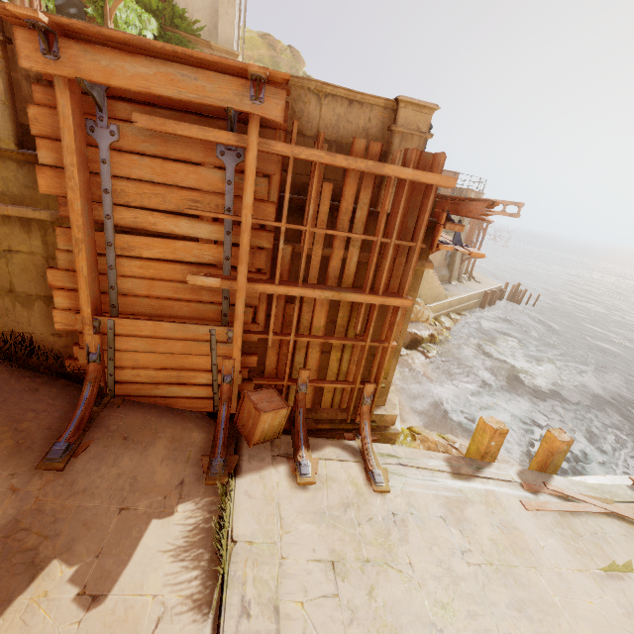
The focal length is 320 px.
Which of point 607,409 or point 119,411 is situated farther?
point 607,409

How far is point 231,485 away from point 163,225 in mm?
3563

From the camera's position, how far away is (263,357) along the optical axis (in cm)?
556

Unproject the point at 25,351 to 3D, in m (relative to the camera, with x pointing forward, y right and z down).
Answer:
(4.77, -4.39, 0.51)

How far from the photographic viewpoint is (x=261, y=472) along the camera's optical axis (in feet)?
15.0

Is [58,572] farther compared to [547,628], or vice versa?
[547,628]

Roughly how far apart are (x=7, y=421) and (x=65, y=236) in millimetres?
2464

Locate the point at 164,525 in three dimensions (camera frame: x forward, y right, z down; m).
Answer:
(3.58, -1.72, 2.35)

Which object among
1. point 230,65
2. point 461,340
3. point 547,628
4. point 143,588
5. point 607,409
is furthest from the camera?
point 461,340

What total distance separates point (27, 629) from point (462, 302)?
23.7m

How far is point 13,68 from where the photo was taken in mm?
3652

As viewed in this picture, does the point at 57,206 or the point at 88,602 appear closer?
the point at 88,602

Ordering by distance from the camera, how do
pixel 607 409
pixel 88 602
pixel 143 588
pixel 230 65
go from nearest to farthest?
pixel 88 602 < pixel 143 588 < pixel 230 65 < pixel 607 409

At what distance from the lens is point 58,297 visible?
4.47 metres

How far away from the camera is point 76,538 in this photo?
3.17m

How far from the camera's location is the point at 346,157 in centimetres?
416

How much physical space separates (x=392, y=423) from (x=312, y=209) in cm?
440

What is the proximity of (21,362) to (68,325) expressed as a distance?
988 millimetres

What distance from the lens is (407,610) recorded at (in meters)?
3.57

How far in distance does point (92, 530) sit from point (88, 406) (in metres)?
1.68

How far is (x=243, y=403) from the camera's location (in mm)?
5020

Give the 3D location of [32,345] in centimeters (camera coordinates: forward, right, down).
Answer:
(472, -424, 42)

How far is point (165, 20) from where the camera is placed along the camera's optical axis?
40.3 ft
